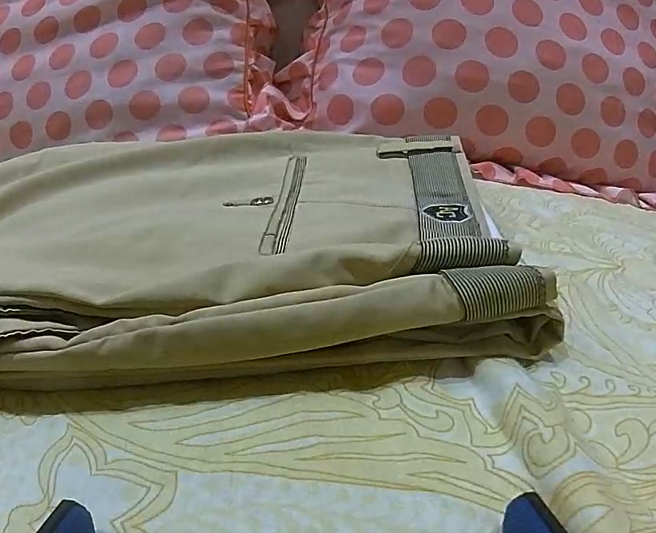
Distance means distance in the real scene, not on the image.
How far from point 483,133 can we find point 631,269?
0.635ft

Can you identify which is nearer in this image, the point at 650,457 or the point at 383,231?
the point at 650,457

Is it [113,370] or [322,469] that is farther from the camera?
[113,370]

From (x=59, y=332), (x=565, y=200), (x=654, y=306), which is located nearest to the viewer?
(x=59, y=332)

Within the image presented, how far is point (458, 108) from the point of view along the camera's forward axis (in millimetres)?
390

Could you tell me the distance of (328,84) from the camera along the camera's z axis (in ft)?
1.399

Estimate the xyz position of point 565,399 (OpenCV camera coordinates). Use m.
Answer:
(0.075, 0.038, 0.138)

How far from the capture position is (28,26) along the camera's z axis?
0.384 meters

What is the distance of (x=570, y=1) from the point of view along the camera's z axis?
0.358m

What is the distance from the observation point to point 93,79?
397 millimetres

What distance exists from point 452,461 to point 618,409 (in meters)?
0.063

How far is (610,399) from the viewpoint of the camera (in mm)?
137

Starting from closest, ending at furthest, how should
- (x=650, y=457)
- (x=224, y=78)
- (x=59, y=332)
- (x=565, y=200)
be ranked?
(x=650, y=457) < (x=59, y=332) < (x=565, y=200) < (x=224, y=78)

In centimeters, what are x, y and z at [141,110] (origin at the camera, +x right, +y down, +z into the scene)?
(-16.1, -14.5, 40.5)

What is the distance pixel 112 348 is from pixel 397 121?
1.080ft

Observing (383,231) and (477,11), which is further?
(477,11)

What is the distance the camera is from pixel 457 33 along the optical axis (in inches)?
14.65

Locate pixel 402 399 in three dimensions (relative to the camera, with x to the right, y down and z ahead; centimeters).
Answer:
(2.2, 3.9, 14.1)

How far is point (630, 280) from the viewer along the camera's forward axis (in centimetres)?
22.8

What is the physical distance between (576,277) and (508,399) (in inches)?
4.65

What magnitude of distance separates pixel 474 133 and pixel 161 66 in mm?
275

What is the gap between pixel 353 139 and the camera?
1.052 ft

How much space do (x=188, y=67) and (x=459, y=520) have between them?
0.421 meters
